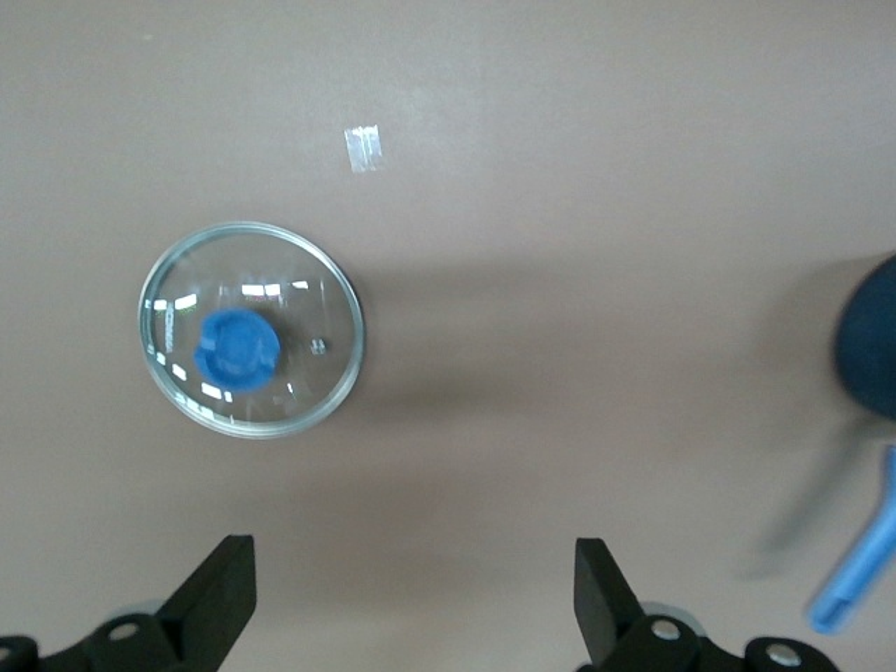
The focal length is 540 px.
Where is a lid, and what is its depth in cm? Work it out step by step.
Location: (254, 322)
Endpoints: (140, 330), (363, 330)
Size in pixels = 363 − 140 = 223 px
Actual size ≈ 17.3 cm
Depth = focal length × actual size / size in pixels = 540 × 17.3 / 223 = 41.9 cm
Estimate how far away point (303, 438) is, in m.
0.46
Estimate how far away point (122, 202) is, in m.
0.40
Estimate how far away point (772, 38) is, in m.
0.40
